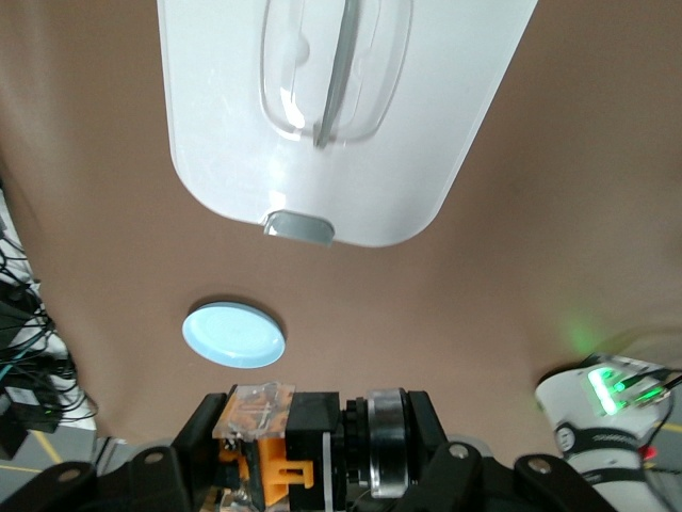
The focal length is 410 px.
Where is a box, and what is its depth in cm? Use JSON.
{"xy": [426, 128], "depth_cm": 31.9}
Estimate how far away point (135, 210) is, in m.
0.587
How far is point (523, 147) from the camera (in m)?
0.484
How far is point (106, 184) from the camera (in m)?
0.558
